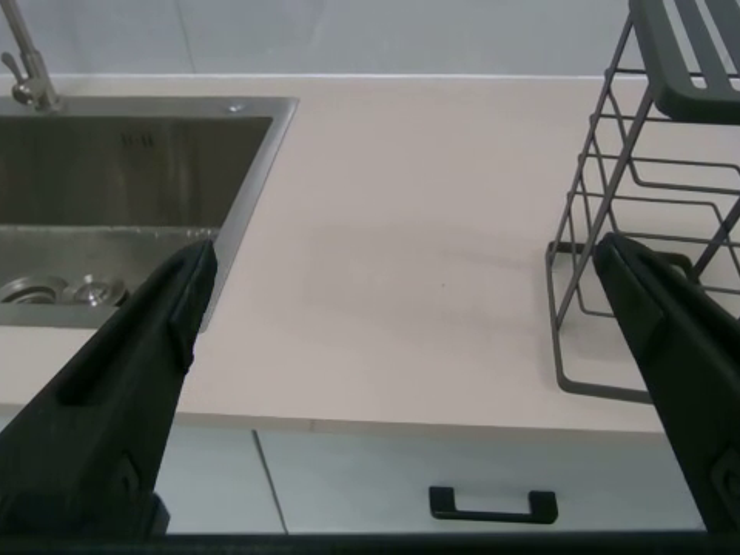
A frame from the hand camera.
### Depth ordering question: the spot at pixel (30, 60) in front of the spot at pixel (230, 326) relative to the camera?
no

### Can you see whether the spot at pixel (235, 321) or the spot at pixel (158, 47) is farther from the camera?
the spot at pixel (158, 47)

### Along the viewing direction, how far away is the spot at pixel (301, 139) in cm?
58.9 cm

